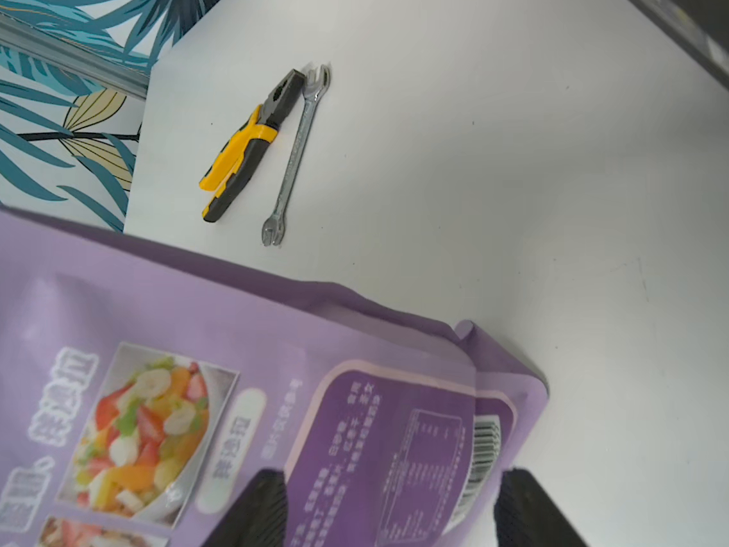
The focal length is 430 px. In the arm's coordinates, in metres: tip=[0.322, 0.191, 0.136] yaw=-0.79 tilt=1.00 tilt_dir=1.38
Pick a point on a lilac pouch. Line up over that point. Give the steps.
Lilac pouch: pixel (47, 385)
Spot straight below the gripper: (588, 445)
Offset right in the picture ≈ -0.044 m
Offset up in the picture ≈ 0.020 m
Picture right, in the arm's axes = (cos(yaw), sin(yaw)) = (cos(-0.79), sin(-0.79)) = (0.704, -0.710)
Picture up, in the arm's axes = (-sin(yaw), cos(yaw)) = (0.710, 0.704)
Move = offset right · picture right + offset up · picture up = -0.044 · (0.704, -0.710) + 0.020 · (0.710, 0.704) = (-0.017, 0.045) m
Target = tip + move = (0.322, 0.191) + (-0.017, 0.045) = (0.305, 0.236) m
Length of the move = √((-0.017)² + 0.045²) = 0.048 m
Lined up already (within 0.02 m)? 0.048 ≥ 0.02, so no
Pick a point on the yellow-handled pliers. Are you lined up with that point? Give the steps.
Yellow-handled pliers: pixel (231, 172)
Spot straight below the gripper: (588, 445)
Offset right in the picture ≈ -0.299 m
Offset up in the picture ≈ 0.208 m
Picture right, in the arm's axes = (cos(yaw), sin(yaw)) = (cos(-0.79), sin(-0.79)) = (0.704, -0.710)
Picture up, in the arm's axes = (-sin(yaw), cos(yaw)) = (0.710, 0.704)
Move = offset right · picture right + offset up · picture up = -0.299 · (0.704, -0.710) + 0.208 · (0.710, 0.704) = (-0.063, 0.359) m
Target = tip + move = (0.322, 0.191) + (-0.063, 0.359) = (0.259, 0.550) m
Length of the move = √((-0.063)² + 0.359²) = 0.364 m
Lined up (within 0.02 m)? 0.364 ≥ 0.02, so no
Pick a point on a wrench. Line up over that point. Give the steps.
Wrench: pixel (320, 75)
Spot straight below the gripper: (588, 445)
Offset right in the picture ≈ -0.179 m
Offset up in the picture ≈ 0.255 m
Picture right, in the arm's axes = (cos(yaw), sin(yaw)) = (cos(-0.79), sin(-0.79)) = (0.704, -0.710)
Picture up, in the arm's axes = (-sin(yaw), cos(yaw)) = (0.710, 0.704)
Move = offset right · picture right + offset up · picture up = -0.179 · (0.704, -0.710) + 0.255 · (0.710, 0.704) = (0.055, 0.307) m
Target = tip + move = (0.322, 0.191) + (0.055, 0.307) = (0.377, 0.498) m
Length of the move = √(0.055² + 0.307²) = 0.312 m
Lined up already (within 0.02 m)? 0.312 ≥ 0.02, so no
